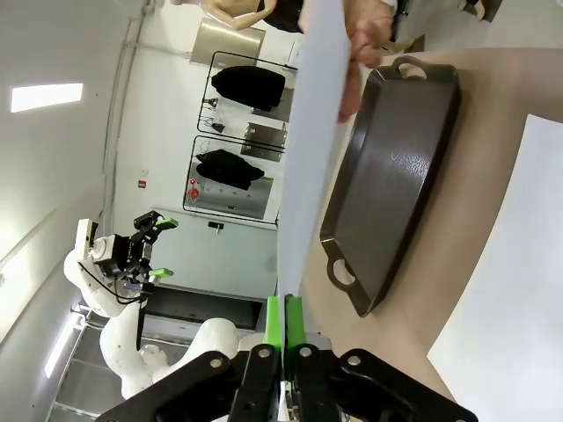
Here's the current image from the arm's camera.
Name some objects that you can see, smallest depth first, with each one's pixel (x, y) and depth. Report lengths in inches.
1. black rectangular tray: [404, 124]; 18.8 in
2. black garment: [285, 16]; 61.5 in
3. black garment: [252, 86]; 135.7 in
4. black clothes rack: [205, 120]; 150.9 in
5. black garment: [222, 166]; 157.0 in
6. black clothes rack: [189, 206]; 170.5 in

